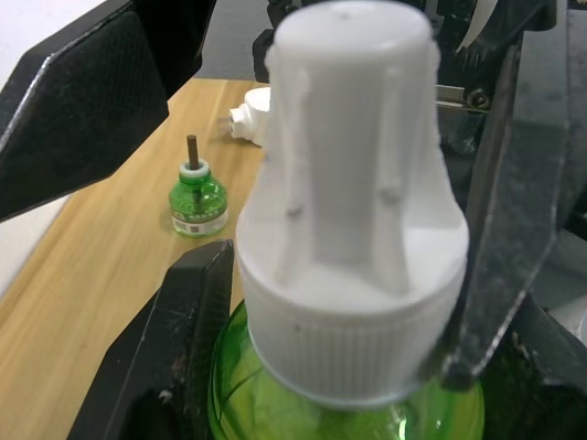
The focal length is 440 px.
Given pixel (116,43) and pixel (0,407), return the one farther from the camera. Pixel (0,407)
Give me the range from the camera to pixel (513,351). 6.2 centimeters
What's the distance to pixel (136,388) from the camera position? 5.8 centimeters
How far is pixel (117,127) from where the picture was taken? 8.7 centimeters
Pixel (252,371) — depth? 6.4 centimeters
I want to know how far pixel (7,171) is from the camera. 6.8 centimeters
